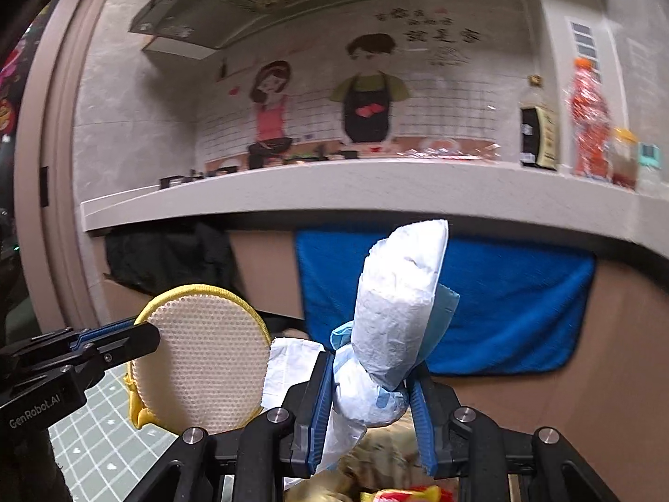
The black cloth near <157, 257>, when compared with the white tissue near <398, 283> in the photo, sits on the left.
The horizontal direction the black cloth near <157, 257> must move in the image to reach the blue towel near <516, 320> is right.
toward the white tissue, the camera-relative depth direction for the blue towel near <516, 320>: closer
